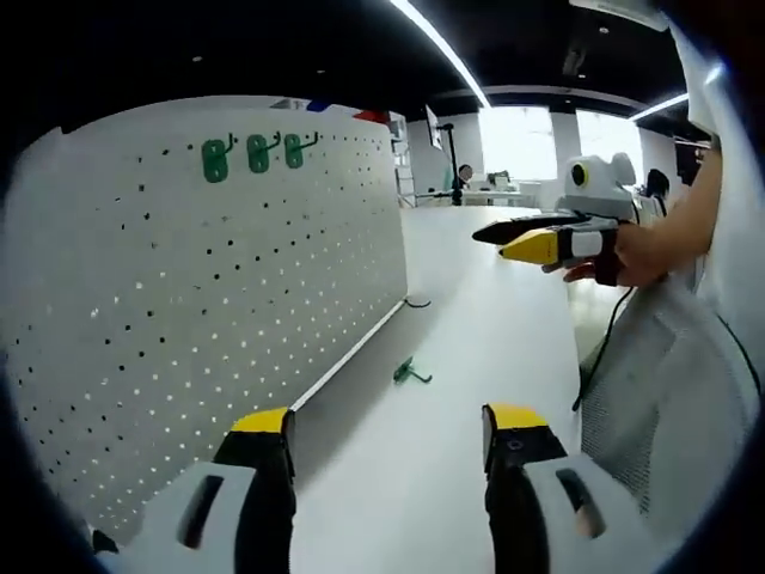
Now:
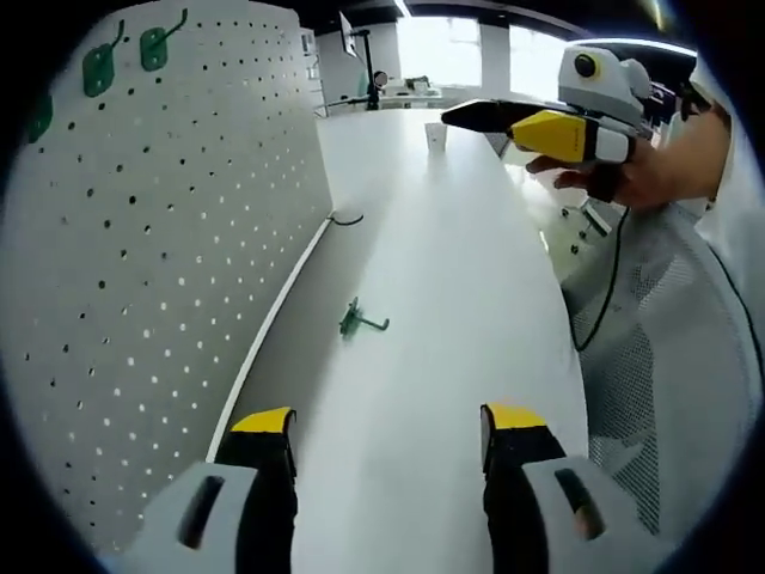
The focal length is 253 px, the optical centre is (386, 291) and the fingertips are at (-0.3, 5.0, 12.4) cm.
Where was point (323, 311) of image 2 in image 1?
[384, 365]
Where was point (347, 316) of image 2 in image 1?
[401, 368]
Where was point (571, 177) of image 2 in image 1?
[581, 270]
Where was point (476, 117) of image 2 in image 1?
[498, 234]
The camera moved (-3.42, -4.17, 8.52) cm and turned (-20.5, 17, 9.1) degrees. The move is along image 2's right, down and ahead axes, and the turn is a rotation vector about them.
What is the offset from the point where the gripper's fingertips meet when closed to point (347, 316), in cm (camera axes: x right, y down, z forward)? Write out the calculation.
In image 1: (401, 368)
Lens distortion: small
With the camera's turn undone = (401, 368) rotated by (20.5, -17, -9.1) degrees = (330, 278)
Shift in y = 278 - 316 = -38 px
Pixels from centre = 278 - 291 = -13 px
Depth = (focal length · move down - pixels from centre · move ahead) / shift = (253 · (-4.17) - (-13) · 8.52) / (-38) = (-1055.01 - (-110.76)) / (-38) = -944.25 / (-38) = 24.8 cm
Right of the camera = (x - centre x) · depth / focal length = (347 - 386) · 24.8 / 253 = -3.8 cm
Down from the camera = (y - centre y) · depth / focal length = (316 - 291) · 24.8 / 253 = 2.5 cm
From the fingertips = (right, down, depth) - fingertips = (-3.8, 2.5, 24.8) - (-0.3, 5.0, 12.4) = (-3.5, -2.5, 12.4) cm
Would the fingertips close on that exact spot? no
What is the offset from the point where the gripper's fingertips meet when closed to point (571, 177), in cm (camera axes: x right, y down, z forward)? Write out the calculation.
In image 1: (581, 270)
Lens distortion: too large to triangulate
Depth ≈ 18.0 cm
Right of the camera ≈ 18.2 cm
Down from the camera ≈ -11.2 cm
From the fingertips = (right, down, depth) - fingertips = (18.2, -11.2, 18.0) - (-0.3, 5.0, 12.4) = (18.5, -16.2, 5.6) cm
Would the fingertips close on that exact spot? no
